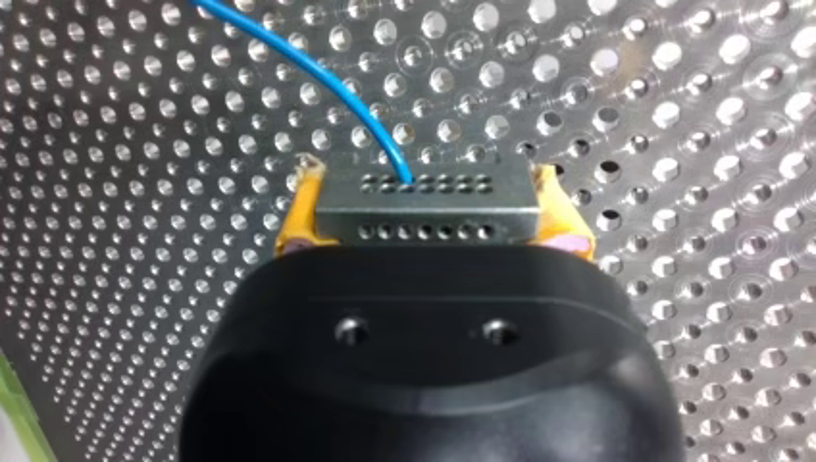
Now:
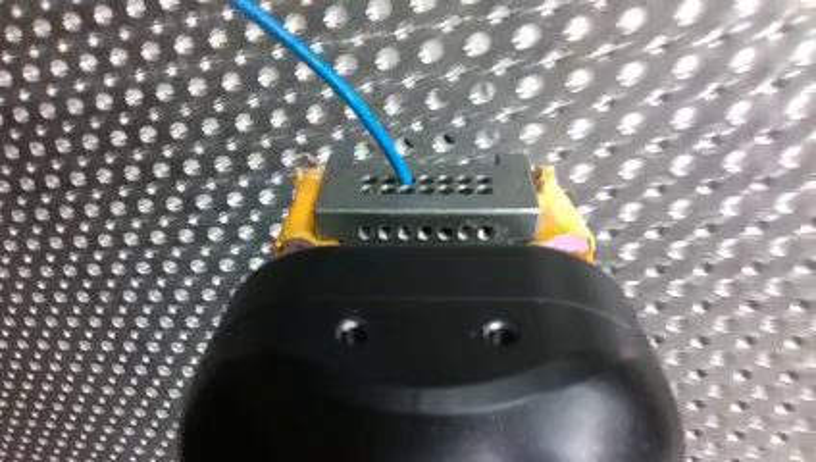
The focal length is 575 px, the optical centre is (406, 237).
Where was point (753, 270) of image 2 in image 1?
out of view
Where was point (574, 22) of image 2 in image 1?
out of view
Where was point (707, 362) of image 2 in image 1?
out of view
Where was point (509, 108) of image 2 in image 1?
out of view
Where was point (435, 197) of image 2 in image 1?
moved
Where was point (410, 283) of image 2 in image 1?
on the gripper
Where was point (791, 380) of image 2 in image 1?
out of view
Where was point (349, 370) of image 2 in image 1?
on the gripper
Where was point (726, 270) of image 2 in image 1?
out of view
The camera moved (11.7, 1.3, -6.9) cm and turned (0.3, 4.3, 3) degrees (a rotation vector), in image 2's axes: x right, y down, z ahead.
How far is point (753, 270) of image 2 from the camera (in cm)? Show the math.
Match in image 1: out of view, so can't triangulate
Depth by eye ≈ 25.6 cm
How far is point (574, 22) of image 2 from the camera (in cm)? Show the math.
Match in image 1: out of view, so can't triangulate
Depth by eye ≈ 22.8 cm
